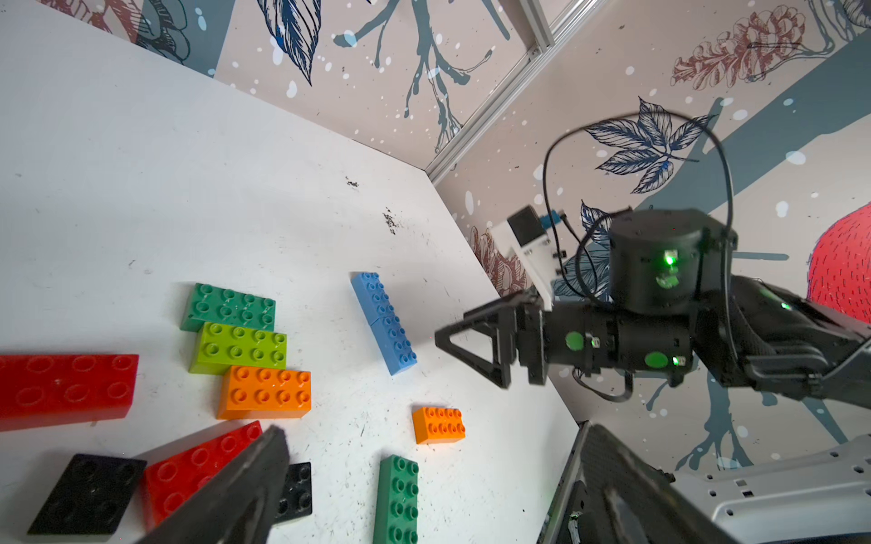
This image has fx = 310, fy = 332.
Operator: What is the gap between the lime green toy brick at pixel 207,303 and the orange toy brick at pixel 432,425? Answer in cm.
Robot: 17.8 centimeters
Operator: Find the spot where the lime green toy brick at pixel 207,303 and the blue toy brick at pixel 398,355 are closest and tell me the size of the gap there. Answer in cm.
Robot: 12.6 centimeters
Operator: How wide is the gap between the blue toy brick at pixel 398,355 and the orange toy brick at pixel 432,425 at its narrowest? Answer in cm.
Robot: 4.5 centimeters
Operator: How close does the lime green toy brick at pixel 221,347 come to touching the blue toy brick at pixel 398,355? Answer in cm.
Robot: 12.3 centimeters
